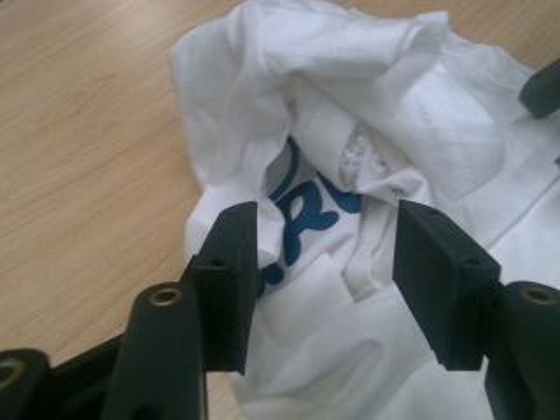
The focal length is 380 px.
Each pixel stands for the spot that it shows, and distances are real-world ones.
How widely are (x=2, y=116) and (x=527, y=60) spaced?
344mm

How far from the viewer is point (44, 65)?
0.287m

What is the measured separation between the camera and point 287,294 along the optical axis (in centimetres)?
16.2

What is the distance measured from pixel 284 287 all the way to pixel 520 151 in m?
0.141

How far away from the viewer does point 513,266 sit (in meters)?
0.161

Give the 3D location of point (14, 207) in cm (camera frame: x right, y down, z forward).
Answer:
(-14.8, -0.1, 21.3)

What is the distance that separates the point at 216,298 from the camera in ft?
0.239

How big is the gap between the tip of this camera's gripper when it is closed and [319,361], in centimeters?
6.1

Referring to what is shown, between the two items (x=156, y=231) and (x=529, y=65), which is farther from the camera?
(x=529, y=65)

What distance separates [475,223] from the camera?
17.4 centimetres

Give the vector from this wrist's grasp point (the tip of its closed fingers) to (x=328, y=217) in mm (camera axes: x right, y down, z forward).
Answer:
(11, -4, 63)

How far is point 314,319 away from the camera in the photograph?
15.6cm

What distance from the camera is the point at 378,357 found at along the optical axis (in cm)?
14.4

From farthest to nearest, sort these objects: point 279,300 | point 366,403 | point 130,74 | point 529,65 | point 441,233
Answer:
point 130,74 → point 529,65 → point 279,300 → point 366,403 → point 441,233

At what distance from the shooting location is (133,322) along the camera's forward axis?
0.062m

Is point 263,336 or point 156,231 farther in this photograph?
point 156,231

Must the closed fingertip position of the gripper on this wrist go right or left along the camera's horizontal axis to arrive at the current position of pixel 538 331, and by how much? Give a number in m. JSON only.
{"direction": "right", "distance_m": 0.027}

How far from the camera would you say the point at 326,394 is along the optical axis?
0.471 ft

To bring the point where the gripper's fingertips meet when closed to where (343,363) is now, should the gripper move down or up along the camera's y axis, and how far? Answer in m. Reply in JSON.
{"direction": "down", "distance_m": 0.052}

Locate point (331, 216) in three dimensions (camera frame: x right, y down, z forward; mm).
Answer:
(24, 3, 176)

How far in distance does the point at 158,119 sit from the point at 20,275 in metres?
0.115

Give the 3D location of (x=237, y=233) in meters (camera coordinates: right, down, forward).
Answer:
(-0.010, 0.005, 0.086)

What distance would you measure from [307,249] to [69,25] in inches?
11.48

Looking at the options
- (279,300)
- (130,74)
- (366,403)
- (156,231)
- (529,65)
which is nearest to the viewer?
(366,403)

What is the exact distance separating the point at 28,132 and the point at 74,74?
0.058 meters

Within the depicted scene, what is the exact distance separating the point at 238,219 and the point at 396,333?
3.45 inches
